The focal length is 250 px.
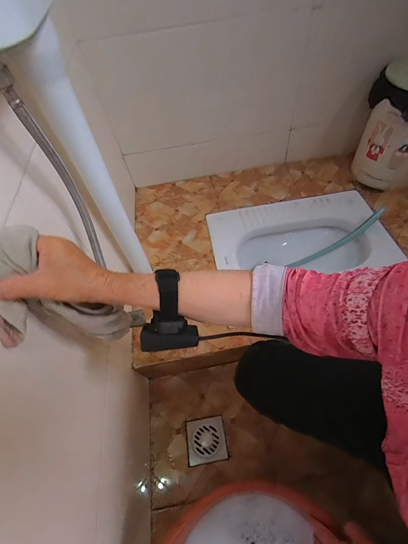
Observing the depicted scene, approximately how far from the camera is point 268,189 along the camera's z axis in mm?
946

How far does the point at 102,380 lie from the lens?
46.8cm

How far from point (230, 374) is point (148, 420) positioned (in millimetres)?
261

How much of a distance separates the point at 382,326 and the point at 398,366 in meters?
0.05

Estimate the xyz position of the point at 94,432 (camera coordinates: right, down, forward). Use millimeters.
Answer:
(-181, 267, 420)

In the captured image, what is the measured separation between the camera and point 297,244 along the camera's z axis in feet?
2.89

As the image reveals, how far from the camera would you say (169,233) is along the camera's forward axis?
87.7 cm

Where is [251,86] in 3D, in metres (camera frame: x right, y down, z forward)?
(0.146, -0.569, 0.786)

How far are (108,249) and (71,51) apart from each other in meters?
0.51

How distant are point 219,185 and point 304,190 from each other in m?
0.32

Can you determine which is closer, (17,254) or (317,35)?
(17,254)

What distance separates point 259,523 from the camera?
0.44 m

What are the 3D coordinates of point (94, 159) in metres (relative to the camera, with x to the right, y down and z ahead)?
(-0.193, -0.198, 0.461)

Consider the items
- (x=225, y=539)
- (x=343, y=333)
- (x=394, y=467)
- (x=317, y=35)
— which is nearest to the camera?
(x=343, y=333)

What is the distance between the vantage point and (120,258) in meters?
0.67

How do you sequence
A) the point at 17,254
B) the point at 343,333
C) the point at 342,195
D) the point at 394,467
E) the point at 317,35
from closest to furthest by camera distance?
the point at 343,333 < the point at 17,254 < the point at 394,467 < the point at 317,35 < the point at 342,195

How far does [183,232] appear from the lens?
872mm

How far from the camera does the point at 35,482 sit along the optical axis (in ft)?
0.91

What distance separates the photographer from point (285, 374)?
467 millimetres

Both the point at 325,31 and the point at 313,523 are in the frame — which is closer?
the point at 313,523

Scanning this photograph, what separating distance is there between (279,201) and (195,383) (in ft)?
2.20

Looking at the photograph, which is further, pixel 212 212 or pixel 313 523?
pixel 212 212

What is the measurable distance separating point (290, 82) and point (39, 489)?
978 millimetres
